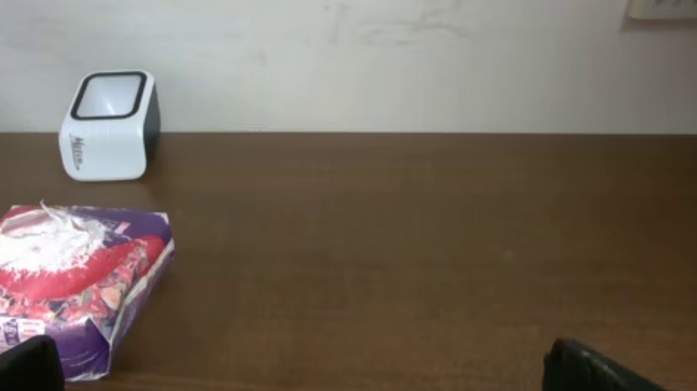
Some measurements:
Relative to the camera, is point (524, 89) farther off than point (386, 254)? Reply YES or NO.
YES
I need to know which is nearer the camera, point (245, 154) or point (136, 359). Use a full sentence.
Between point (245, 154) and point (136, 359), the lens is nearest to point (136, 359).
What's the range from the camera to point (483, 236) (cm)? Use a full sentence.
The scene depth at point (483, 236) is 43.6 centimeters.
How far into the scene is point (576, 239), counting from the camera (cm)? Use a full sentence.
From the lens, point (576, 239) is about 43.7 centimeters away.
What's the camera's distance to point (535, 244) (cm)? Use a full sentence.
Along the camera's viewing axis, point (535, 244) is 43.0 centimeters out.
